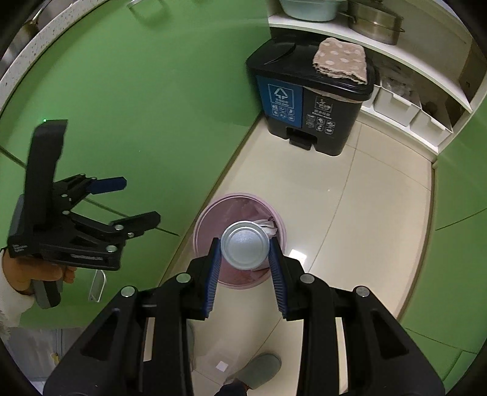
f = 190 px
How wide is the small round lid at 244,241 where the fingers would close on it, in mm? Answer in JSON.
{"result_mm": 33}
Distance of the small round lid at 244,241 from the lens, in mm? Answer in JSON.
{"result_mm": 122}
